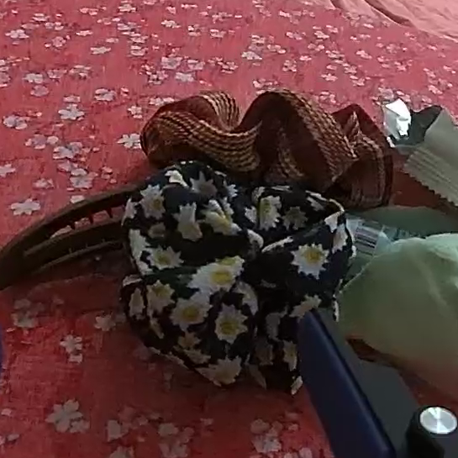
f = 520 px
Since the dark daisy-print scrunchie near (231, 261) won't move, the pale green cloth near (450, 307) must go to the left in the image to meet it.
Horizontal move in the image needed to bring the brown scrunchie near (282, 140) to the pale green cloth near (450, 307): right.
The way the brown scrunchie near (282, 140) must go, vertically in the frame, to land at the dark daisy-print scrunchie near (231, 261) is down.
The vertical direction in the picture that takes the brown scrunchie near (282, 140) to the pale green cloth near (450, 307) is down.
